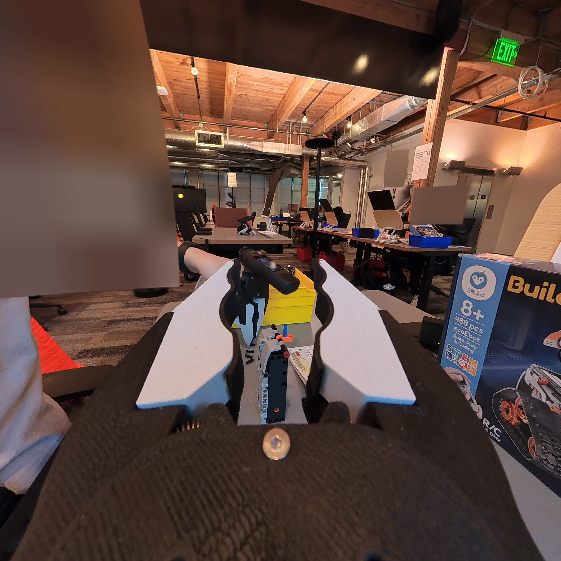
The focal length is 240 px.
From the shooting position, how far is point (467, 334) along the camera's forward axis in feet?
1.06

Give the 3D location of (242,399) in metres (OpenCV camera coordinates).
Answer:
(-0.058, 0.181, 0.358)

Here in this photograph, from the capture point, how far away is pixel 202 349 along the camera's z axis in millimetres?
77

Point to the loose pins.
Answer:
(249, 356)

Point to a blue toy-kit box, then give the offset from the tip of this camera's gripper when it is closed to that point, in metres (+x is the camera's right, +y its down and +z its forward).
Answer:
(500, 349), offset (0.267, 0.096, 0.130)

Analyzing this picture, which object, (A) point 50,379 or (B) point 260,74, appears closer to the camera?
(A) point 50,379

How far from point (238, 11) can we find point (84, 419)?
10.786ft

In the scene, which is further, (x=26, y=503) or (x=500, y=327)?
(x=500, y=327)

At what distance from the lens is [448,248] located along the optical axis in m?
2.21

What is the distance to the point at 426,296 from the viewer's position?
2389mm

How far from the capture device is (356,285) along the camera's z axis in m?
3.38

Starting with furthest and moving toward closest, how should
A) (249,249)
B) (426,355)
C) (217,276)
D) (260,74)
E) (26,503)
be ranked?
(260,74) > (249,249) > (26,503) > (217,276) > (426,355)

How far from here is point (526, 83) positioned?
3077 millimetres

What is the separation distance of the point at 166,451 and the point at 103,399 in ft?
0.09

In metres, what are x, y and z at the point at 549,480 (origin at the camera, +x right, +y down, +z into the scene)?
(0.283, 0.210, 0.248)

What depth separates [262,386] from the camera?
30.2cm

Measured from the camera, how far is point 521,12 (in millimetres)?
2805

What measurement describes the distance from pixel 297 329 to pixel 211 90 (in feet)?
20.18

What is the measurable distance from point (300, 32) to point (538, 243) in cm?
312.8
